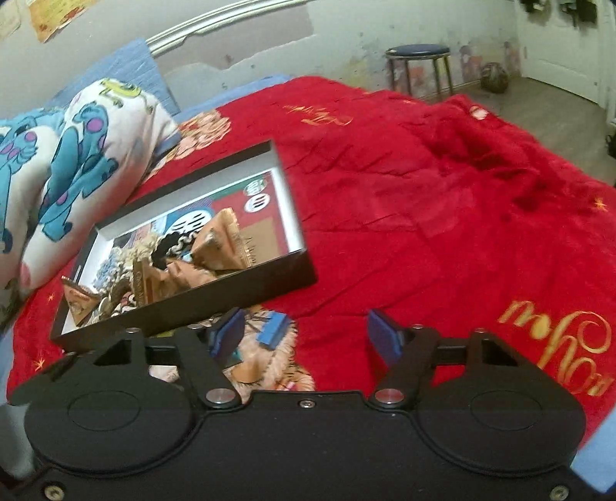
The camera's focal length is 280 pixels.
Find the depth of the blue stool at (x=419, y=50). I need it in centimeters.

94 cm

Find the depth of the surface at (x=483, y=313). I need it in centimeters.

16 cm

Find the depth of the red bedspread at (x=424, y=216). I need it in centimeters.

23 cm

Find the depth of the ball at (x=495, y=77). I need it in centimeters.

145 cm

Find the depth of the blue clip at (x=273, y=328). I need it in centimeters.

20 cm

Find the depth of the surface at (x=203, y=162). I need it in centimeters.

47 cm

